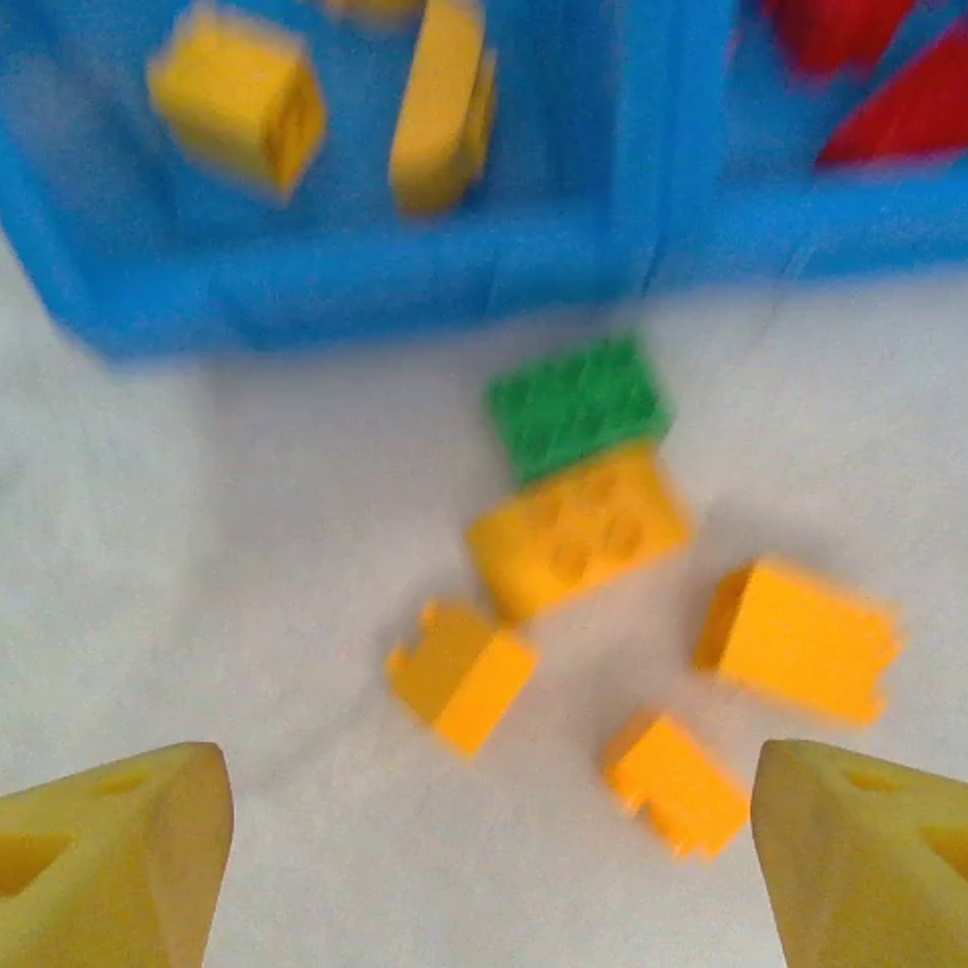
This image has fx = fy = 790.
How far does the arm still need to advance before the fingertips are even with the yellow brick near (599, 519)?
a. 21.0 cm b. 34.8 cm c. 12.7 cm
c. 12.7 cm

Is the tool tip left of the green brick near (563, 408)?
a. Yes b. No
a. Yes

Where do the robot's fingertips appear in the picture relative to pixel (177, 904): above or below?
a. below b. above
b. above

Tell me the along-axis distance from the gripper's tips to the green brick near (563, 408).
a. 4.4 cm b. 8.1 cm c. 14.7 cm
c. 14.7 cm

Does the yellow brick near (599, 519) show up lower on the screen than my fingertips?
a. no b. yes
a. no

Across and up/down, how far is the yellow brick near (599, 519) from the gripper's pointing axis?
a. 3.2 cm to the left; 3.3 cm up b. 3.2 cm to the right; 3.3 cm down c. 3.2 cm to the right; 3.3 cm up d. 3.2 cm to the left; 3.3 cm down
b. 3.2 cm to the right; 3.3 cm down

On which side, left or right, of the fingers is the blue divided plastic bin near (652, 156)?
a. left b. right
b. right

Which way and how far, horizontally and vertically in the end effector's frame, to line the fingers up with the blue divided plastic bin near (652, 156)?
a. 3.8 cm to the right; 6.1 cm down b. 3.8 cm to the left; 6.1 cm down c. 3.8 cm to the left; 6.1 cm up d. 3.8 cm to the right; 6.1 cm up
d. 3.8 cm to the right; 6.1 cm up

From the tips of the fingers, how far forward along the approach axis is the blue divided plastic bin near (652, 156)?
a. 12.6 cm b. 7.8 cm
a. 12.6 cm

